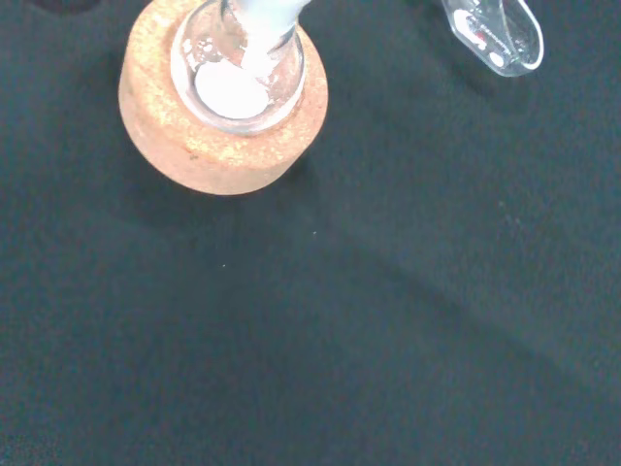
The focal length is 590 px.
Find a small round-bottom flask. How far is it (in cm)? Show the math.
Location: (236, 53)
Edge pixels: (171, 66), (304, 66)
Size in the image = 304 - 171 = 133 px
Actual size ≈ 4.8 cm
Depth = focal length × actual size / size in the image = 590 × 4.8 / 133 = 21.3 cm
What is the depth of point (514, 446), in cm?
26.5
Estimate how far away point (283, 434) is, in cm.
22.4
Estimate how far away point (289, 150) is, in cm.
22.6
